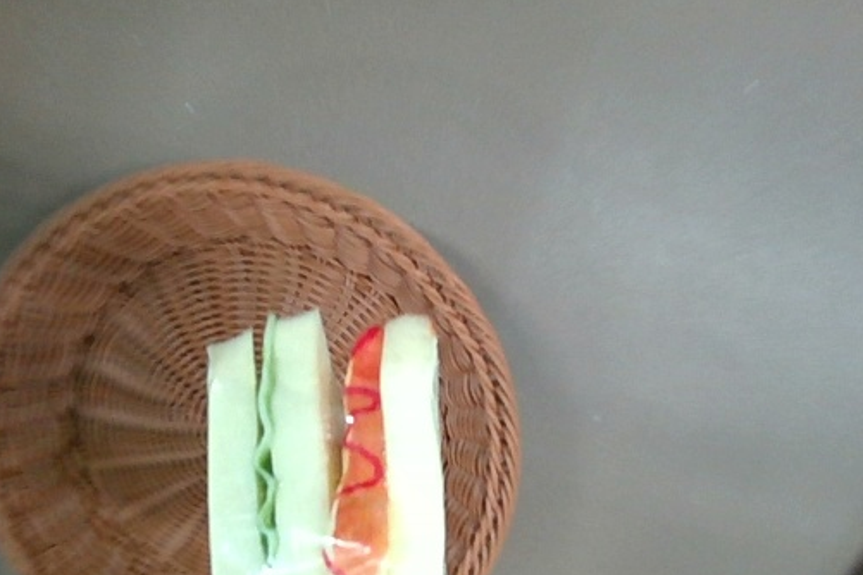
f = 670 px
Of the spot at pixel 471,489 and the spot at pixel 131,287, the spot at pixel 131,287 is lower.
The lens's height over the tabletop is 37.9 cm.
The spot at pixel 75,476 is 1.9 cm above the tabletop.
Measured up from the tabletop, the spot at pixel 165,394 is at 1.6 cm.
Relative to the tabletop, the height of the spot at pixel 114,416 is 1.6 cm.
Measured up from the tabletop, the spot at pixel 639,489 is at 0.0 cm.
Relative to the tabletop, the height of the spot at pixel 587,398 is 0.0 cm.
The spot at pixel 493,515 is 5.4 cm above the tabletop.
